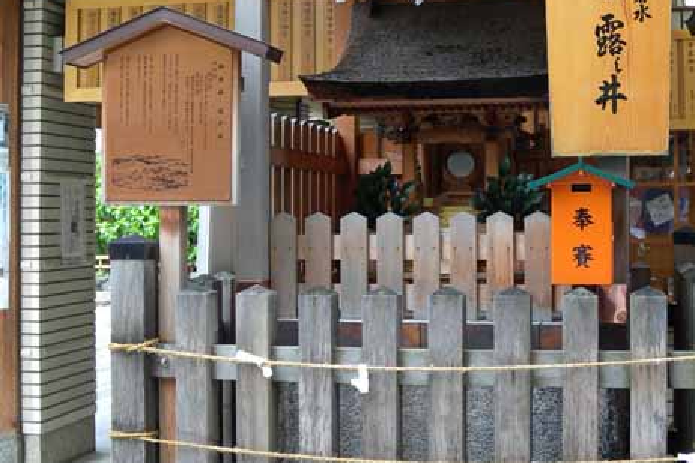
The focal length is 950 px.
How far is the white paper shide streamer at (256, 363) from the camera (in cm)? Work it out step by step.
Edges: (236, 352), (273, 373)
Real size ~ 17.9 cm
Apparent size = sqrt((273 - 236)**2 + (373 - 352)**2) = 43 px
Depth = focal length * real size / apparent size = 950 * 17.9 / 43 = 395.5 cm
